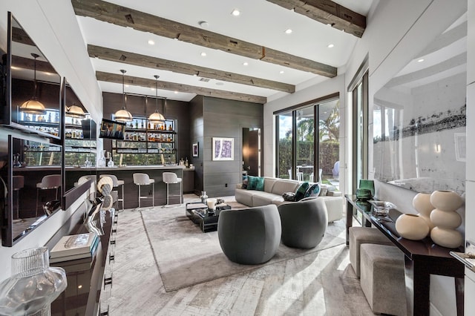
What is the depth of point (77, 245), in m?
1.465
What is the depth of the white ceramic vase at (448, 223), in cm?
140.3
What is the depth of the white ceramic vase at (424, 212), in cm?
160.6
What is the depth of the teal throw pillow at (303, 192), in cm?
452.0
